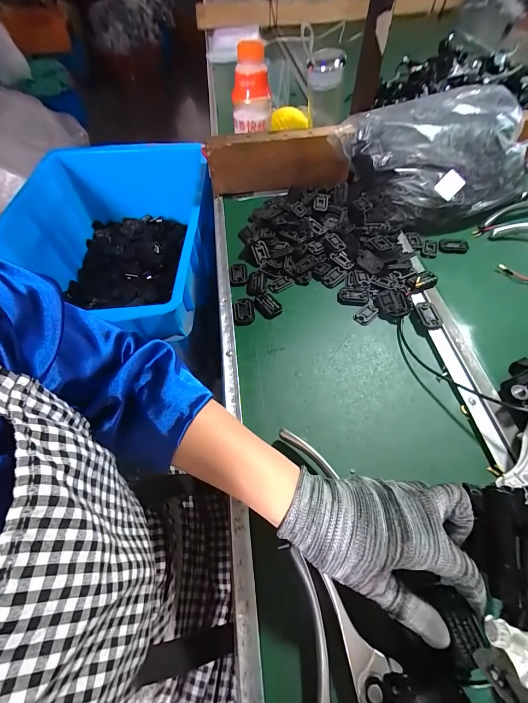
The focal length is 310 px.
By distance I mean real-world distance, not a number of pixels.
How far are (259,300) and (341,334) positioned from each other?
12.3 centimetres

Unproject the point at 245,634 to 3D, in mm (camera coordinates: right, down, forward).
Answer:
(-14, 224, 242)

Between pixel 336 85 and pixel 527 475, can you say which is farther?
pixel 336 85

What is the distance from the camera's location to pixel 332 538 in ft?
0.703

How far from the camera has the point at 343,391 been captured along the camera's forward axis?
0.359m

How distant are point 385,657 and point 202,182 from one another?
0.826 meters

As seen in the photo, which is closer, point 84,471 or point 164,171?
point 84,471

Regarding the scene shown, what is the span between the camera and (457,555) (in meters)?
0.211

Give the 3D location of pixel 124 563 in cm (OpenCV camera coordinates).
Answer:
(-8.9, 13.5, 19.4)

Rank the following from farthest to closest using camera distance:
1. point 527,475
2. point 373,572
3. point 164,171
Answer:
point 164,171 → point 527,475 → point 373,572

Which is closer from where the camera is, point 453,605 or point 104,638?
point 104,638

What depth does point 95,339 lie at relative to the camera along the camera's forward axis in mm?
248

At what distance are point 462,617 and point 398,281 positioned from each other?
0.367 metres

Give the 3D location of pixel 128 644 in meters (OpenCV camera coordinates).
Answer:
(-0.085, 0.183, 0.191)

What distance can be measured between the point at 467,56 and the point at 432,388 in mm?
1094

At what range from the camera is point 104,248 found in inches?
33.08

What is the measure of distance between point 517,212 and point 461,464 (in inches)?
18.90

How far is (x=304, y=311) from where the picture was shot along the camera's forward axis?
42.4cm

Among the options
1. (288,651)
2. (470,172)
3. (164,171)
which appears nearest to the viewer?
(288,651)

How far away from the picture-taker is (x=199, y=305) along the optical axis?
2.015 ft

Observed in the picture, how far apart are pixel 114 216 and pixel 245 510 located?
2.949 ft

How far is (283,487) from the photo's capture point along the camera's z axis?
237mm

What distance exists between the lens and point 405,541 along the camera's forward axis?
0.207 m
